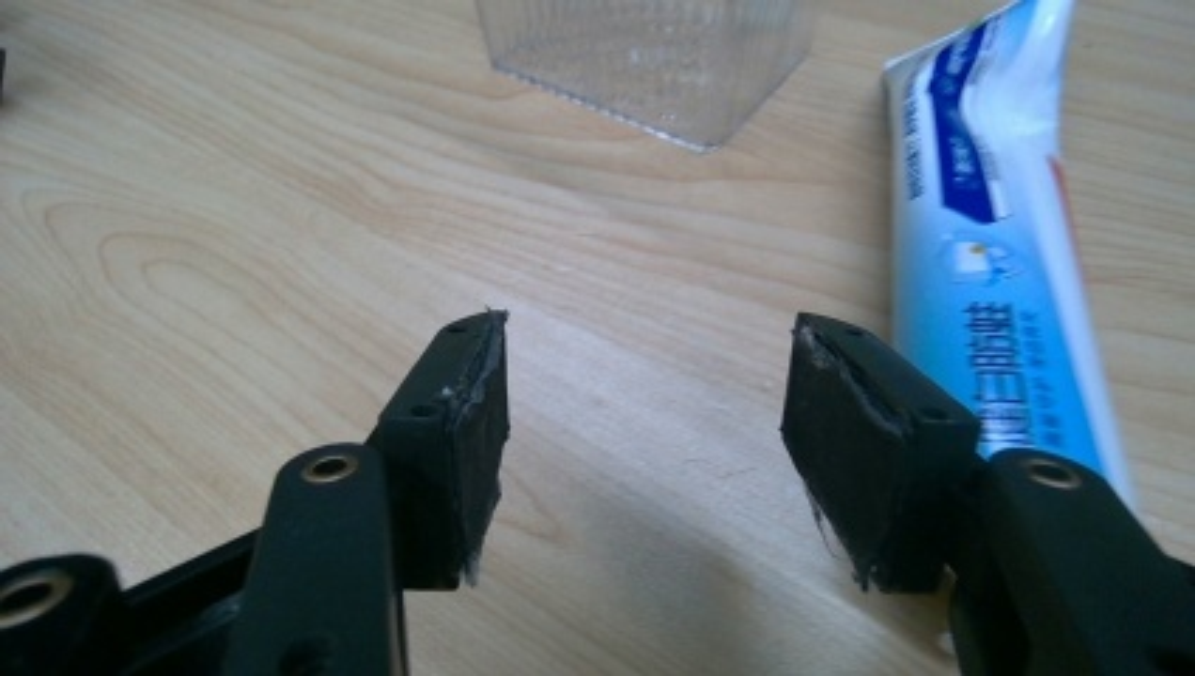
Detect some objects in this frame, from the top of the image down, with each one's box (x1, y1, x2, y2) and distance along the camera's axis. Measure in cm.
- blue white toothpaste tube: [885, 0, 1133, 504]; 12.3 cm
- clear plastic container: [476, 0, 817, 149]; 18.1 cm

